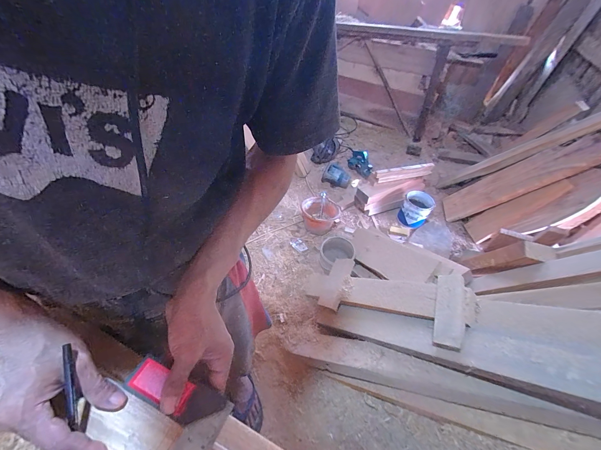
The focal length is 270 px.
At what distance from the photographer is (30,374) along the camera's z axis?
0.833 ft

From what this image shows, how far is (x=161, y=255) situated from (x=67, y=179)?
0.453 ft

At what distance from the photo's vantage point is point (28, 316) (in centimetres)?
27.5

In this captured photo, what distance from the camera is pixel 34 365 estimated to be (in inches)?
10.14

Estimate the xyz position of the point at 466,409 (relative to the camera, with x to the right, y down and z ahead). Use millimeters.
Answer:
(470, 524, 753)

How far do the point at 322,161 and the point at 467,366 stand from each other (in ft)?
5.521

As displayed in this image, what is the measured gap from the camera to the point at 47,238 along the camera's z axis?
228 millimetres

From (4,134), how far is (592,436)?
1.050 meters

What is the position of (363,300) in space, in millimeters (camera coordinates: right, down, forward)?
(265, 317, 1110)

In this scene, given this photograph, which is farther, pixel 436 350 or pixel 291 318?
pixel 291 318

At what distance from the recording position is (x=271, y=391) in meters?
1.122

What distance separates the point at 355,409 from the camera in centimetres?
97.9

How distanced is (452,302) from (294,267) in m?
0.825

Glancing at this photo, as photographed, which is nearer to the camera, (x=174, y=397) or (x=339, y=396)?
(x=174, y=397)

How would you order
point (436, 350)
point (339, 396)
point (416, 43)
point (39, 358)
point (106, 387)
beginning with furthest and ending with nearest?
point (416, 43) > point (339, 396) > point (436, 350) > point (106, 387) > point (39, 358)

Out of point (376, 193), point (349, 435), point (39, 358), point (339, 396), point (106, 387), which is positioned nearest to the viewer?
point (39, 358)

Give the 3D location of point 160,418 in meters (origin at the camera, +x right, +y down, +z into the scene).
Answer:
(-0.157, 0.218, 0.299)

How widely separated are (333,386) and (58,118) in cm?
117.8

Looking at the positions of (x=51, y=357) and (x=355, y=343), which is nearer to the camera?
(x=51, y=357)

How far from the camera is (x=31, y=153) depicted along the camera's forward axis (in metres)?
0.183

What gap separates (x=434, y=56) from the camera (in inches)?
88.11

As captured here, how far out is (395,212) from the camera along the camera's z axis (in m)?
1.874

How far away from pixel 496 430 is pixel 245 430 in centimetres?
70.7
